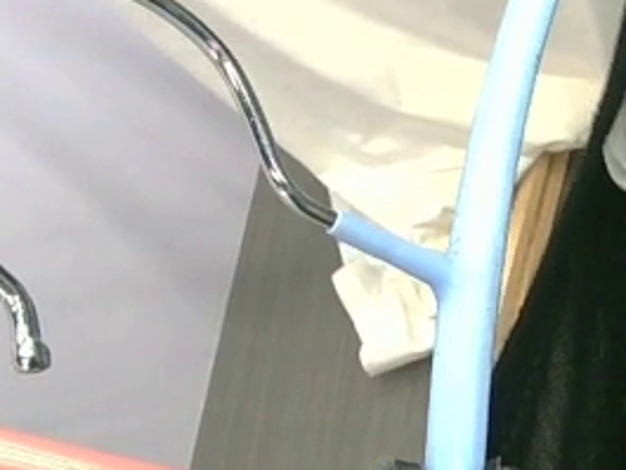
3D dist the surface at column 235, row 140 to the surface at column 128, row 409: 0.280 meters
deeper object, the surface at column 343, row 116 vs the surface at column 235, row 140: the surface at column 235, row 140
farther one between the surface at column 405, row 386 and the surface at column 190, row 5: the surface at column 405, row 386
line length the surface at column 343, row 116 to the surface at column 405, row 386: 0.214 meters
the surface at column 128, row 409 depth: 0.822 meters
